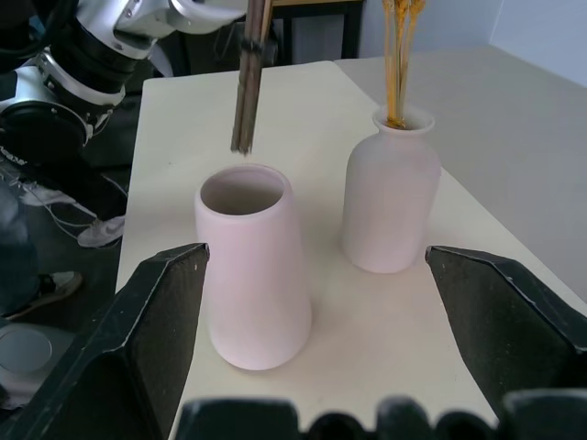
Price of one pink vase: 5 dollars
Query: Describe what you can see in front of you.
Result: Two pale pink vases stand on a cream-coloured tabletop, and the one with the narrow neck holds some yellowish stems. A bundle of brown sticks hangs above the wide-mouthed vase, near a white and black robot arm. Your dark gripper fingers frame the view, and people's feet can be seen on the floor to the left.
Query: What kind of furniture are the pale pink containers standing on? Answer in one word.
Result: Table
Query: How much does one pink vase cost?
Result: One pink vase costs 5 dollars.
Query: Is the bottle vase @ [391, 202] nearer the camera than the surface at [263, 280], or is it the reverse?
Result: surface at [263, 280]
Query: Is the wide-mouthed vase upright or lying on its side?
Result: Standing upright
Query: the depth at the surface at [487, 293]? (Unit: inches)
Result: 3.0
